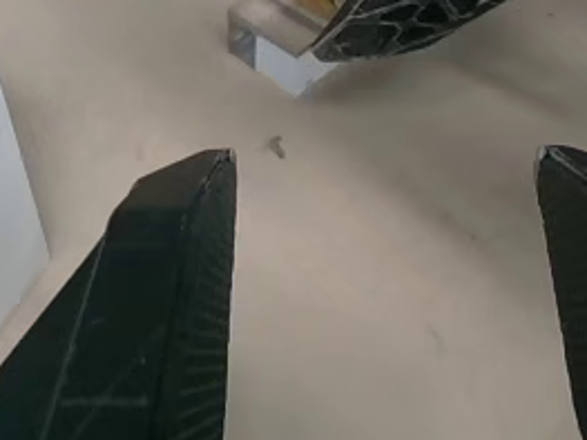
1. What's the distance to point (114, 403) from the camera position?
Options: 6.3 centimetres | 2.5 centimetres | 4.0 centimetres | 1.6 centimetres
6.3 centimetres
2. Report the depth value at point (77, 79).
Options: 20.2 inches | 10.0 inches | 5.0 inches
10.0 inches
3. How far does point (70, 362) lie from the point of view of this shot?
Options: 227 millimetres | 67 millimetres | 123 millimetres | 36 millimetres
67 millimetres
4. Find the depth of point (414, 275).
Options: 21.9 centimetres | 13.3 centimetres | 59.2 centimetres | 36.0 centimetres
21.9 centimetres
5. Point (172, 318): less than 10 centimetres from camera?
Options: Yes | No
Yes
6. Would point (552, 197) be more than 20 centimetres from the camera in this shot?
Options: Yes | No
No
